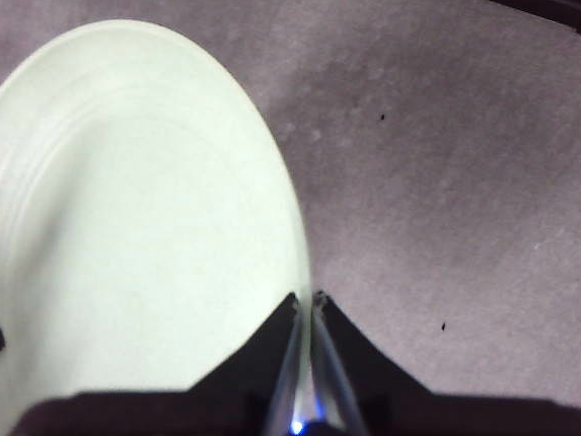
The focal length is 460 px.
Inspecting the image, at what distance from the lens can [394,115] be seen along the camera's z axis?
34.7cm

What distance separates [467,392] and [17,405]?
286 mm

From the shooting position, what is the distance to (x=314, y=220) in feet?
1.213

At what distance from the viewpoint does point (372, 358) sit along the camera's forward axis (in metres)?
0.093

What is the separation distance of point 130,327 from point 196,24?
29.6 centimetres

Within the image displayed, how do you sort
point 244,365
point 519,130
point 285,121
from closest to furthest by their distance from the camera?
point 244,365
point 519,130
point 285,121

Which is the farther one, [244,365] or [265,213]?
[265,213]

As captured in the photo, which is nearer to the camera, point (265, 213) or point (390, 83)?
point (265, 213)

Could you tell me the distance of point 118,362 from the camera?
0.616 ft

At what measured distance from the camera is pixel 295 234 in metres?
0.150

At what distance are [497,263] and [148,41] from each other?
27.5cm

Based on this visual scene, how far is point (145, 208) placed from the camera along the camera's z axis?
0.597 feet

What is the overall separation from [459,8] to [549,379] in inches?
10.81

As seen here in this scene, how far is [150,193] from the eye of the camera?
181 millimetres

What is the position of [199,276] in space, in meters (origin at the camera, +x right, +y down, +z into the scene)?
(-0.034, 0.022, 0.172)

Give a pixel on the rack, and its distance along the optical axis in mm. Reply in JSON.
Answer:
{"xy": [548, 0], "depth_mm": 295}

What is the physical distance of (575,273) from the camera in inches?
12.22

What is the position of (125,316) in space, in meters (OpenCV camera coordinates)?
(-0.066, 0.040, 0.187)
